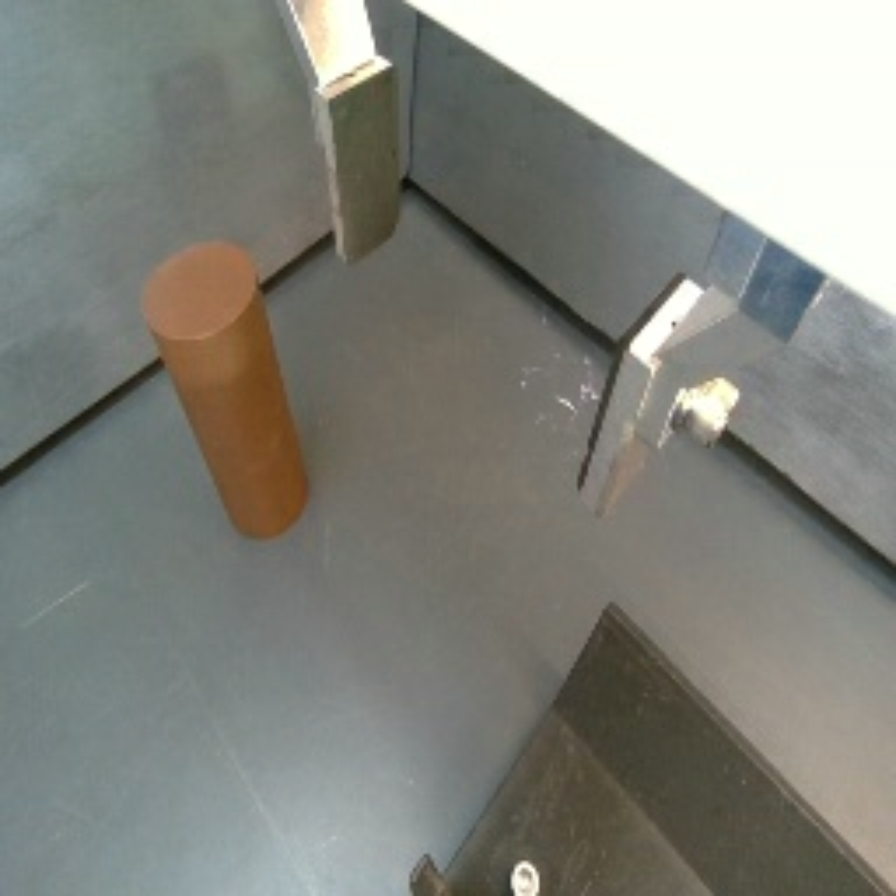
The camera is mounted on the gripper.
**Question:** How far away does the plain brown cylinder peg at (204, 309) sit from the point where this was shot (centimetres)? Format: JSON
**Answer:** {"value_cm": 19.2}

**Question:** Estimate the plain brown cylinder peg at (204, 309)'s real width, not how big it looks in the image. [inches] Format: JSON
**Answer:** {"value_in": 1.5}

